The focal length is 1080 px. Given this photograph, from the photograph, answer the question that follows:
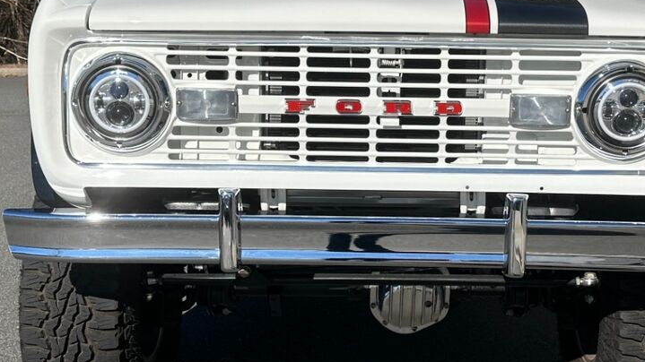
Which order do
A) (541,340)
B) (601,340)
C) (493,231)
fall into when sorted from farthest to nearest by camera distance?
(541,340) → (601,340) → (493,231)

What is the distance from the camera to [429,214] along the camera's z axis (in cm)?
293

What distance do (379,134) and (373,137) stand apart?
0.11 ft

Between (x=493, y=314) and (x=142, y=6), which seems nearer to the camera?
(x=142, y=6)

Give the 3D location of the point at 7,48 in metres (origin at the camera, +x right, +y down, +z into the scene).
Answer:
(-6.41, -2.70, 22.09)

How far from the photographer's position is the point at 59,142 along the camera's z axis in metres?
2.90

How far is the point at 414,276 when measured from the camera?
2.87 metres

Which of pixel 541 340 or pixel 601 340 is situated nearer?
pixel 601 340

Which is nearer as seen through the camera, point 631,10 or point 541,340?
point 631,10

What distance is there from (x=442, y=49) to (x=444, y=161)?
0.30 meters

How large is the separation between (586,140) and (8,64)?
64.4 feet

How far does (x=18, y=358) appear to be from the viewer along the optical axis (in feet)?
13.4

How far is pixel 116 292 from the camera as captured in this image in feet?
10.1

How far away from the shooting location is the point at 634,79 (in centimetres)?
285

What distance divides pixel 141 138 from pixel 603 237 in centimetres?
124

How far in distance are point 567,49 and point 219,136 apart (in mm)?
956

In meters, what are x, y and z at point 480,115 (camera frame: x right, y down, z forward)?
(0.42, -0.17, 2.83)

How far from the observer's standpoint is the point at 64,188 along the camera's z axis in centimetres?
293

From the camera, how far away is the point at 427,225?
2733 millimetres

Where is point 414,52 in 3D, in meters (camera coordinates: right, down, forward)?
(0.24, -0.34, 2.85)

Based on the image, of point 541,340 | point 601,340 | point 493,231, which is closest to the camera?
point 493,231

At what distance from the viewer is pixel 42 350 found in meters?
3.19

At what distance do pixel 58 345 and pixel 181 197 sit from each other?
0.61m
